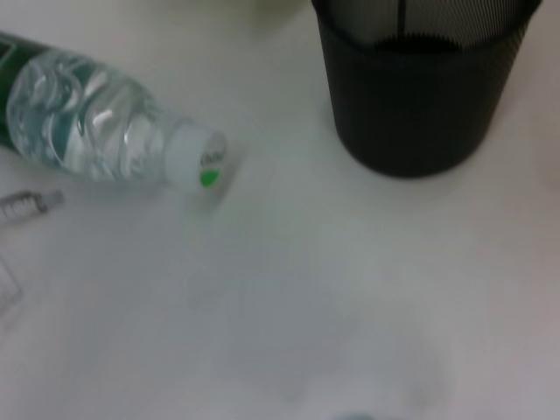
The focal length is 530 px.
The estimated depth of the spot at (152, 192) from the camera is 28.7 cm.
From where the picture was taken, the spot at (378, 269) is about 25.3 cm away.
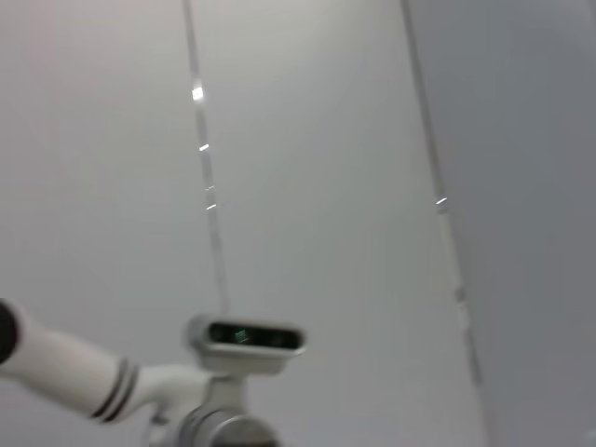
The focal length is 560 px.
The estimated depth of the spot at (408, 159) from the camera is 99.3 cm.
From where the picture was taken, the spot at (303, 237) is about 91.4 cm away.
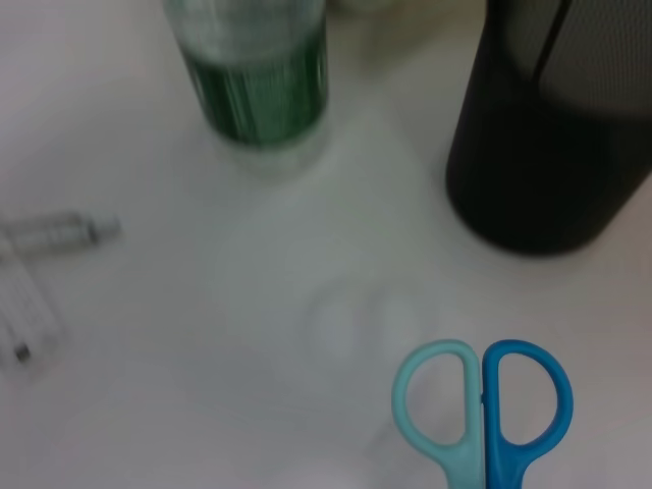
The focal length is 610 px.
The estimated depth of the spot at (460, 15) from the camera is 33.2 cm.
From where the picture was taken, the spot at (248, 115) is about 25.7 cm away.
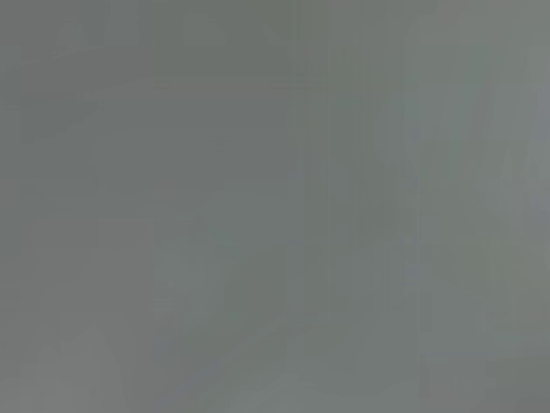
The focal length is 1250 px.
The estimated depth of the spot at (92, 380) from the camera is 20.7 cm.
From where the picture was taken, the spot at (254, 218) is about 20.4 cm away.
